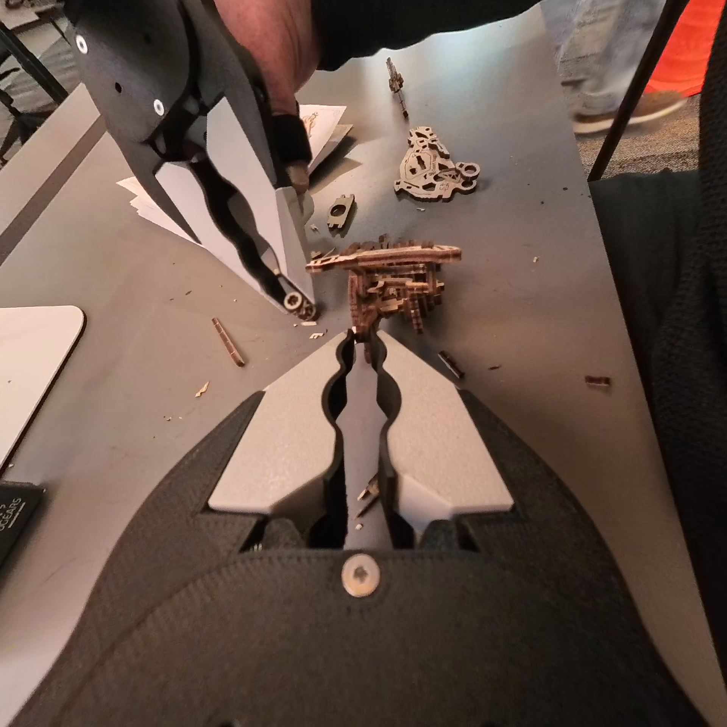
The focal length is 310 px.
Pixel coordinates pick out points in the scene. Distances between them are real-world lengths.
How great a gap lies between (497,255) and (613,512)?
0.494 ft

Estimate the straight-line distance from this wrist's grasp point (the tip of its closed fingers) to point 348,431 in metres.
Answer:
0.057

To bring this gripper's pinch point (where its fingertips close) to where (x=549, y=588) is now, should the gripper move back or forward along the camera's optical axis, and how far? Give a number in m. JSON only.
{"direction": "back", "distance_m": 0.101}

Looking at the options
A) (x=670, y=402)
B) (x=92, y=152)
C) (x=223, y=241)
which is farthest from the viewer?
(x=92, y=152)

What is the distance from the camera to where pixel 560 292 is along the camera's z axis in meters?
0.176

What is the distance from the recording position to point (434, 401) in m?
0.090

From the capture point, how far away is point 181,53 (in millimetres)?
128

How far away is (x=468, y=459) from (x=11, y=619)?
0.860ft

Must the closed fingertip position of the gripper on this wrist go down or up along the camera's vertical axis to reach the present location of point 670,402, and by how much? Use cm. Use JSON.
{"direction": "down", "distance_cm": 3.3}

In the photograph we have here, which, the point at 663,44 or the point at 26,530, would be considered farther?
the point at 663,44

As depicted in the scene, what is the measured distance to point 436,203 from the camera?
22.9cm

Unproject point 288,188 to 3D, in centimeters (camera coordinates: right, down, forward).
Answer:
(-3.9, -9.0, 15.6)

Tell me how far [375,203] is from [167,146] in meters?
0.141

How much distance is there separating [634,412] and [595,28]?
202.2cm

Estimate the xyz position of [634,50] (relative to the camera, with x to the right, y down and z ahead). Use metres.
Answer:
(0.999, -1.152, 1.124)

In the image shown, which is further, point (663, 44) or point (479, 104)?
point (663, 44)

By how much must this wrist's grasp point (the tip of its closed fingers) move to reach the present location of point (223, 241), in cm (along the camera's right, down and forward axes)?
(-8.1, -5.5, 2.5)

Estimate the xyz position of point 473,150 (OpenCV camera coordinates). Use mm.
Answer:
(88, -170, 244)

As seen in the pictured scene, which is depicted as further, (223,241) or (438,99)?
(438,99)

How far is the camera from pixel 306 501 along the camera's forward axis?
0.068 m

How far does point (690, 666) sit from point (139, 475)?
0.265 m

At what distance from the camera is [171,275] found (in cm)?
26.4

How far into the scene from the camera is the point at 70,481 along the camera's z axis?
0.196 meters

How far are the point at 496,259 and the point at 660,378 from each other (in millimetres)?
106

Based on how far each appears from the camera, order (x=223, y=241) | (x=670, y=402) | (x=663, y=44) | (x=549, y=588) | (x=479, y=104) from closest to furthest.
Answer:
(x=549, y=588) < (x=670, y=402) < (x=223, y=241) < (x=479, y=104) < (x=663, y=44)

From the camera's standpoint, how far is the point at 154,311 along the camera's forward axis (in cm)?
24.9

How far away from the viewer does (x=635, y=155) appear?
3.476 feet
